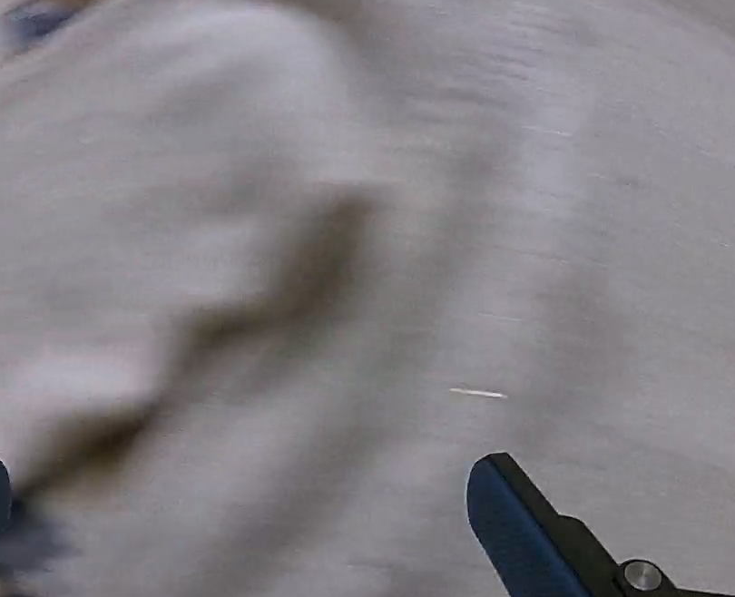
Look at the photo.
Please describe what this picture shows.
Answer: The picture shows a motion-blurred, pale, creased surface resembling fabric, with parts of a gripper visible near the lower edges.
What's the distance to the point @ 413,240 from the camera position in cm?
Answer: 15.4 cm.
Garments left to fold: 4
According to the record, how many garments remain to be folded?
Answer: 4 garments
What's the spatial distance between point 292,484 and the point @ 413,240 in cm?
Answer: 7.2 cm.
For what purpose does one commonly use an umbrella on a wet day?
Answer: One commonly uses an umbrella to stay dry in the rain.
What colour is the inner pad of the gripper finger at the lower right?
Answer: Dark blue
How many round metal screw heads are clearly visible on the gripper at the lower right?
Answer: There is one round metal screw head clearly visible.
